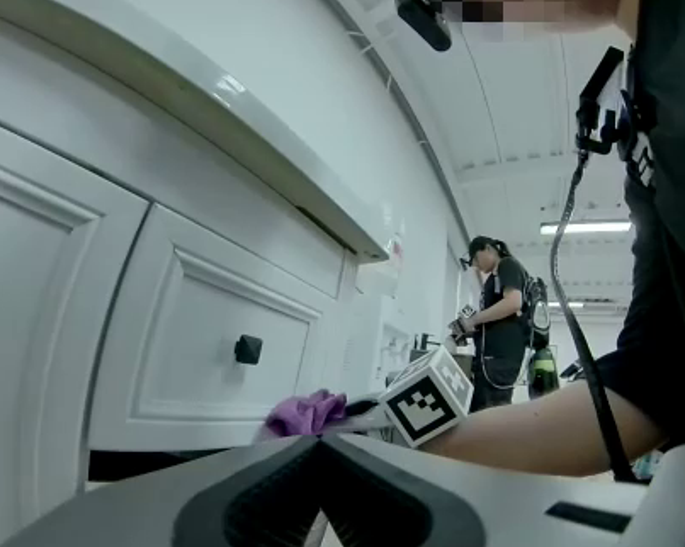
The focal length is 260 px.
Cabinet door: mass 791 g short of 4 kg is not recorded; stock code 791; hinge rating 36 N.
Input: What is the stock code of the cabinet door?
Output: The cabinet door's stock code is 791.
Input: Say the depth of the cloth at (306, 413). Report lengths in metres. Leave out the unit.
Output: 0.281
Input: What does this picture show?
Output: A gripper's-eye view of a white room with panelled cabinets, a purple cloth, a cube with black-and-white markers on someone's arm, and a person in a black cap and dark clothes standing in the background.
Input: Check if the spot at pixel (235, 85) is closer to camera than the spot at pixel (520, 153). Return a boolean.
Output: true
